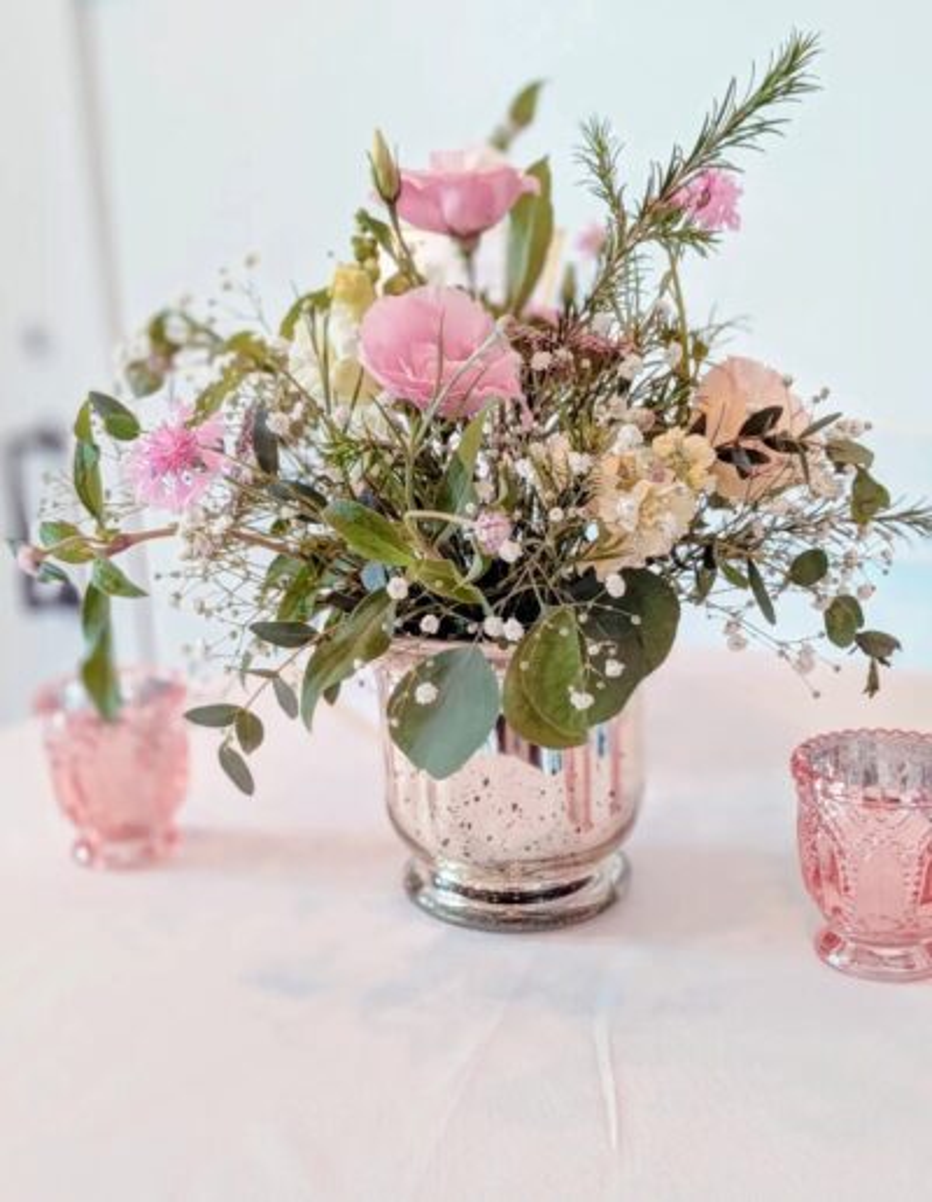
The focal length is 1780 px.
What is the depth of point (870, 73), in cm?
95.3
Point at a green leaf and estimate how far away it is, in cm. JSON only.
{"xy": [530, 238], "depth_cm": 77.4}
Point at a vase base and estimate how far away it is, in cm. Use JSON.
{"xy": [518, 898], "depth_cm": 67.4}
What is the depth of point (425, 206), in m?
0.673
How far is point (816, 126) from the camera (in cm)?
93.3
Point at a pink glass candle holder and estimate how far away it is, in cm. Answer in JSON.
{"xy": [119, 767], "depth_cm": 76.0}
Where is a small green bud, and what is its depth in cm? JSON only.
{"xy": [385, 171], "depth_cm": 64.3}
